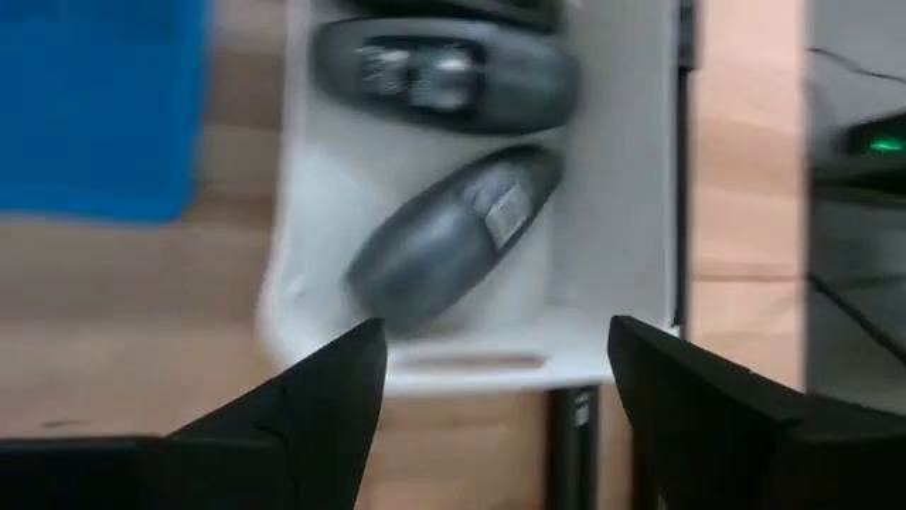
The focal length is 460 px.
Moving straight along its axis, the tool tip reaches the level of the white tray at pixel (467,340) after 3.6 inches.
